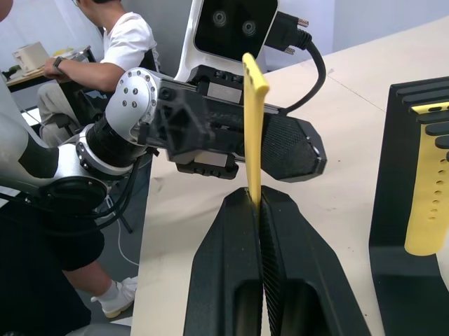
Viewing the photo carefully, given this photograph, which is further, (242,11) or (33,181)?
(33,181)

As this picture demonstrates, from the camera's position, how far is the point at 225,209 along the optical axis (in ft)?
0.254

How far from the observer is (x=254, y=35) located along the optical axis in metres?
0.170

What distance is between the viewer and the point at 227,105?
17.6 cm

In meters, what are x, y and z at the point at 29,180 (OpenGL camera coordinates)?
(-0.198, -0.014, -0.284)

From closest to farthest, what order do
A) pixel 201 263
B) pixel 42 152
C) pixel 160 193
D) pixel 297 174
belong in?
pixel 201 263 < pixel 297 174 < pixel 42 152 < pixel 160 193

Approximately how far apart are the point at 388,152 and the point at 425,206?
40 mm

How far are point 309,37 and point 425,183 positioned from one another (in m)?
0.118

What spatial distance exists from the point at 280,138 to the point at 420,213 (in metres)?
0.121

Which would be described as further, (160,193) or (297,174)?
(160,193)

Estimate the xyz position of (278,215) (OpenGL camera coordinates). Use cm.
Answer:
(1.4, -1.3, -7.4)

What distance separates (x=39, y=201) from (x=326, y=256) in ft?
1.096

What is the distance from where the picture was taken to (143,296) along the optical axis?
0.283m

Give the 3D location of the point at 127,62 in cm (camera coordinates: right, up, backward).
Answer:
(-36.2, 39.6, -104.4)

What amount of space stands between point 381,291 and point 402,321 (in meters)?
0.024

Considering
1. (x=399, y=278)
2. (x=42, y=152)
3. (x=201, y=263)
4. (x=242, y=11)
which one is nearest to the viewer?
(x=201, y=263)

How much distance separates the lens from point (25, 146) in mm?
273

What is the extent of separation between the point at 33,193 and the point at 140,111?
0.162 m

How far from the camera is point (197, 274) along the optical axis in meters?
0.063

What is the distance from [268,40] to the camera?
18.3 cm

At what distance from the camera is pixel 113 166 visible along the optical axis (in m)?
0.306

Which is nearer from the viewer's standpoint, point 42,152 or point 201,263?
point 201,263

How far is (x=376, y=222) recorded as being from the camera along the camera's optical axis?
9.07 inches
